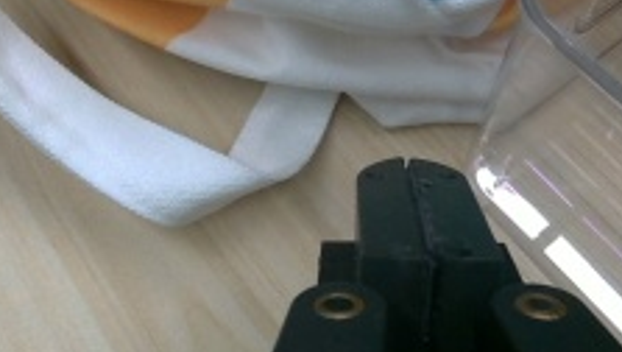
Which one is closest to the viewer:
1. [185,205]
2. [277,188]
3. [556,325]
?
[556,325]

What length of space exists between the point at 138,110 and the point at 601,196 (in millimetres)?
139

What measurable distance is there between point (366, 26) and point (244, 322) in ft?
0.27

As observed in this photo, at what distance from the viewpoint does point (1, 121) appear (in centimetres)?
18.9

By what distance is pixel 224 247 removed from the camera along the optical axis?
169 millimetres

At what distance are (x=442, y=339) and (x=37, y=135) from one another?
118 millimetres

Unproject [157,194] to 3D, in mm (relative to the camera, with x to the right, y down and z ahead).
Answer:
(-37, 4, 152)

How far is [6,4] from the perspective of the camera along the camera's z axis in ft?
0.68

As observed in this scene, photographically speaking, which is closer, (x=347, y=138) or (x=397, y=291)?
(x=397, y=291)

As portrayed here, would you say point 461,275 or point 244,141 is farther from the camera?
point 244,141

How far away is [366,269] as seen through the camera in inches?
3.09

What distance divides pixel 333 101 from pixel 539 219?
6.8 centimetres

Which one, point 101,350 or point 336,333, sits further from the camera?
point 101,350

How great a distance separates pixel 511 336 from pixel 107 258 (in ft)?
0.43

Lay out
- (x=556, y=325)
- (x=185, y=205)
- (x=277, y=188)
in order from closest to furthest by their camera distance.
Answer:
(x=556, y=325)
(x=185, y=205)
(x=277, y=188)

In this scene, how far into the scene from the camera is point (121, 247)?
17.0 cm

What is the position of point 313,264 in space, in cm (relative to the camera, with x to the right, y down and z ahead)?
(0.1, 2.4, 16.5)

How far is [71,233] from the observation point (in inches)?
6.81

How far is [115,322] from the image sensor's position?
162 millimetres

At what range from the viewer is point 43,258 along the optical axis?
170 mm

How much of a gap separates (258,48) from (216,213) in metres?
0.05

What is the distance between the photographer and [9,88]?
0.515ft

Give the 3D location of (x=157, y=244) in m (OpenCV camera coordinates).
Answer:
(-0.042, 0.019, 0.170)
